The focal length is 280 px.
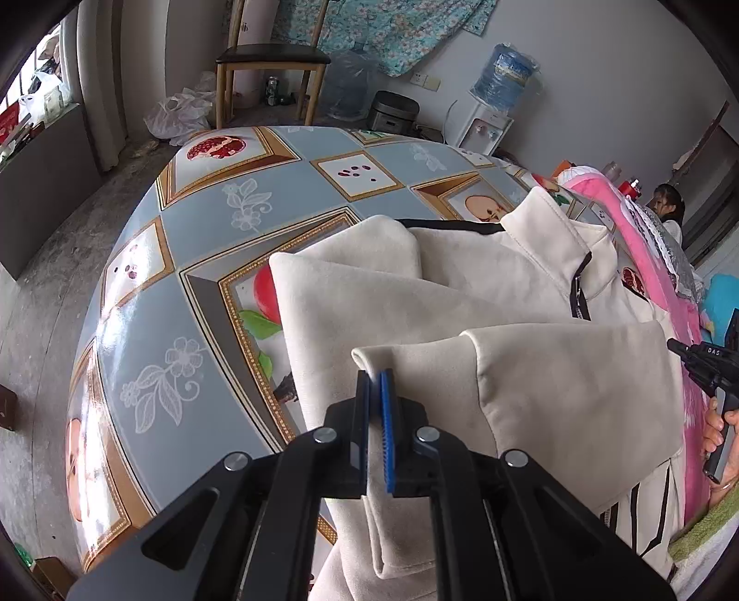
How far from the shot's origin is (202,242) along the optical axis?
0.17 metres

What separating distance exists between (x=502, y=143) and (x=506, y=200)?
174.7 cm

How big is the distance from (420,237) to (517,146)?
6.521 ft

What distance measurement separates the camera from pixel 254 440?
12.4 centimetres

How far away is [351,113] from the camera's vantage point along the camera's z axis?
49.63 inches

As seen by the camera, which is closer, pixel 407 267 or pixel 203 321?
pixel 203 321

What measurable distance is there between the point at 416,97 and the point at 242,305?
5.817 ft

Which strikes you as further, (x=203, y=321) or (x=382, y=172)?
(x=382, y=172)

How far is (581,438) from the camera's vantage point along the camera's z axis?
0.16 m

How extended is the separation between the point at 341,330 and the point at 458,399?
0.07m

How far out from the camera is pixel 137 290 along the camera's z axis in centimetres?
14.0

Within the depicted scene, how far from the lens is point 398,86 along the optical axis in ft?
4.13

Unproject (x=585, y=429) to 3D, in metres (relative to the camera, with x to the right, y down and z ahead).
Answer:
(0.169, 0.092, 0.161)

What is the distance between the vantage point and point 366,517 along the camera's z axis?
0.10 meters

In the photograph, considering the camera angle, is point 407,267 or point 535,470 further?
point 407,267

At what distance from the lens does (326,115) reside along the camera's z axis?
1248 mm

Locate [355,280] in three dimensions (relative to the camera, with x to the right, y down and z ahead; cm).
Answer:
(-0.8, -1.8, 15.7)

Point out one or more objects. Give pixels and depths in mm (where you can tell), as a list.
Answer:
- black zipper [580, 291]: 246 mm
- water dispenser [490, 125]
- wooden chair [273, 60]
- cream jacket sleeve [568, 384]: 171 mm
